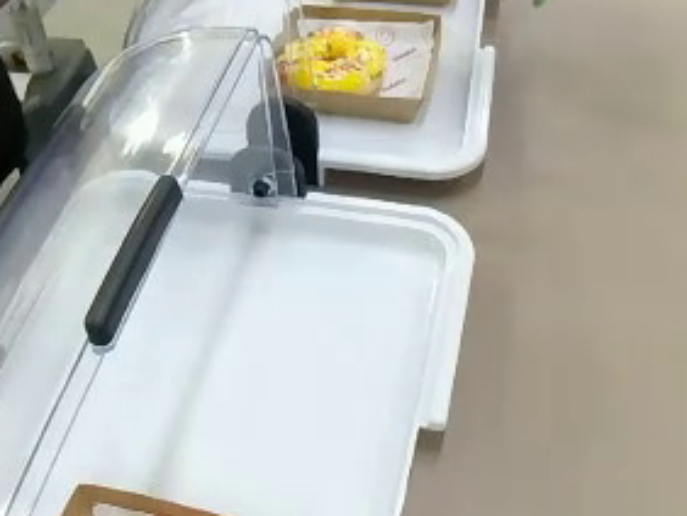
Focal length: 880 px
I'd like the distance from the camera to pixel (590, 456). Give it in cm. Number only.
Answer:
52.3
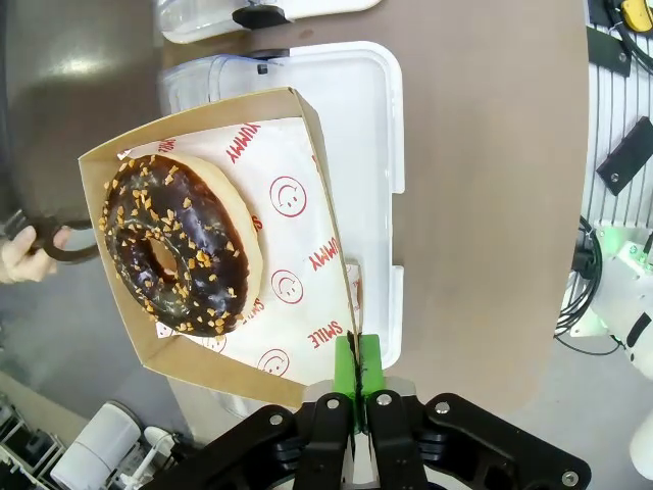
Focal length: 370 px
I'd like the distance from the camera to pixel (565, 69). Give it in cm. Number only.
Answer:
34.4
